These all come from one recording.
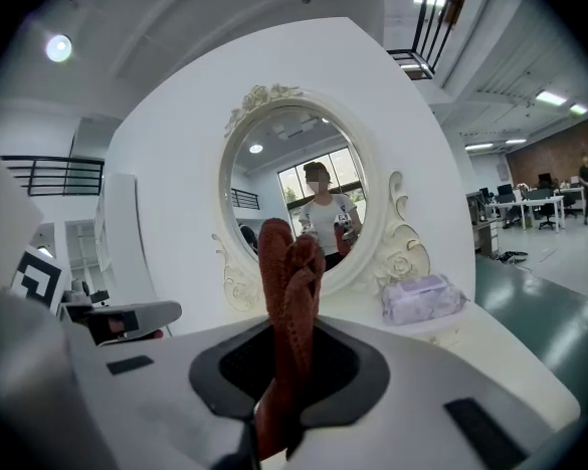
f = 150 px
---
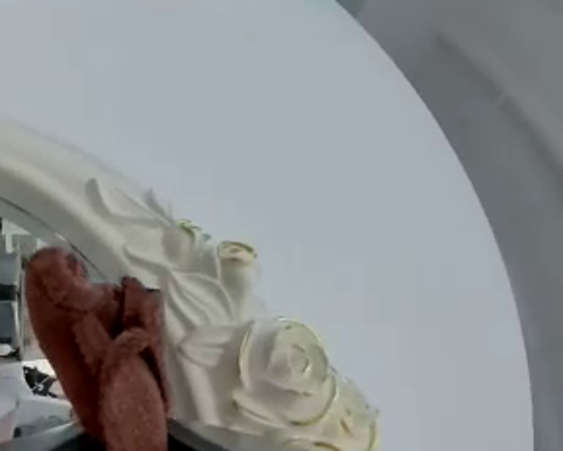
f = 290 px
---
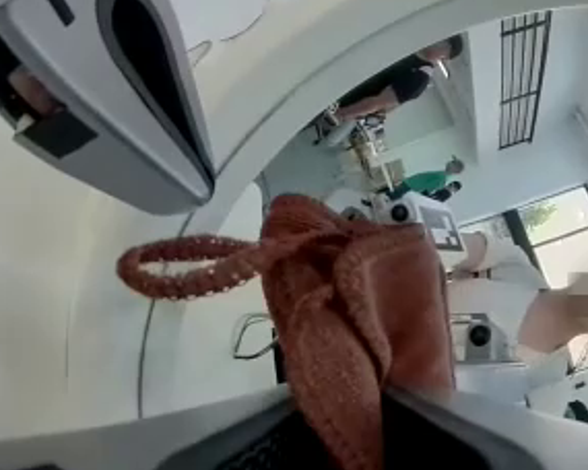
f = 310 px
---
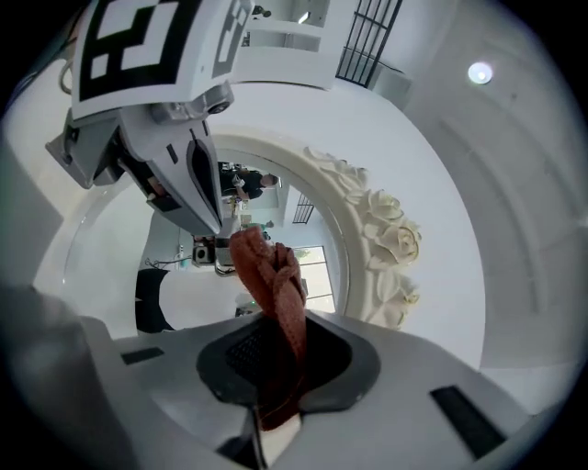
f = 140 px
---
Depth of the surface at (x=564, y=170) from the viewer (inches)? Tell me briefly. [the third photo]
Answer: About 177.1 inches from the camera.
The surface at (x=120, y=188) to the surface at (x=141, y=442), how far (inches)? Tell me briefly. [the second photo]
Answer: Around 5.2 inches.
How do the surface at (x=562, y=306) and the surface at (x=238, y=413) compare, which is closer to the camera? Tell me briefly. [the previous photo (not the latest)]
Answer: The surface at (x=238, y=413) is the nearer one.
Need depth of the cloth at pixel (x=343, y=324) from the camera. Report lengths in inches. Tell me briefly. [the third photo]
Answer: Approximately 3.7 inches.
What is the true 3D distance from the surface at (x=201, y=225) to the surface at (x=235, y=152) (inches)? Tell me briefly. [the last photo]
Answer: Looks like 7.7 inches.
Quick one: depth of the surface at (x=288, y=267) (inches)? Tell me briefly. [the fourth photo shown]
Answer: Its depth is about 3.9 inches.
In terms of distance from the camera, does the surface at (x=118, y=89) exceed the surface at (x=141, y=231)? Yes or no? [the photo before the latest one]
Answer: no
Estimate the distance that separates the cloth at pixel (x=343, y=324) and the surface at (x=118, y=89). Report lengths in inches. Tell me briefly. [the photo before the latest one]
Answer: Straight line: 3.8 inches.
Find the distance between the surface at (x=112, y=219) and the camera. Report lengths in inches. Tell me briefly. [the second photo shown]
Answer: Depth: 5.5 inches.
